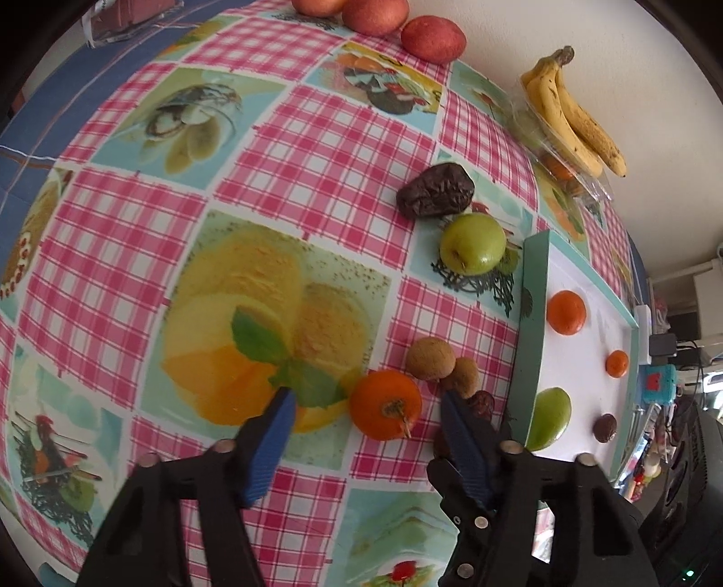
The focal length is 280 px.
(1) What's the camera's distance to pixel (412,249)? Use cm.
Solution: 17.0
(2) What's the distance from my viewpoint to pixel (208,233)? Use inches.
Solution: 5.0
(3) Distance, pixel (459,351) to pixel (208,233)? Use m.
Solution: 0.166
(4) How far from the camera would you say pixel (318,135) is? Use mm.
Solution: 156
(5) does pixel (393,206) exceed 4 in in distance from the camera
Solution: Yes
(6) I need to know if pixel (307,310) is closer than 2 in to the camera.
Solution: No
